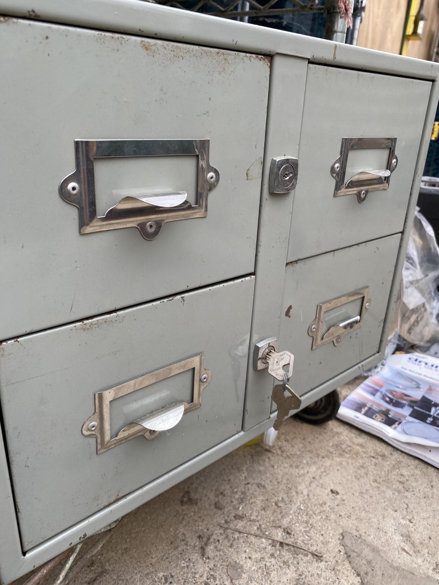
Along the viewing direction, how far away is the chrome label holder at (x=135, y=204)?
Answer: About 13.6 in.
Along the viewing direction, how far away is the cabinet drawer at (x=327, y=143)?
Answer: About 17.2 in.
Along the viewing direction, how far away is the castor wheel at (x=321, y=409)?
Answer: About 26.2 in.
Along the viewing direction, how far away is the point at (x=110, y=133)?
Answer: About 13.1 in.
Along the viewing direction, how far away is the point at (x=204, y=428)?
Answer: About 17.3 in.
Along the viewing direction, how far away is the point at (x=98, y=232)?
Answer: About 13.5 in.
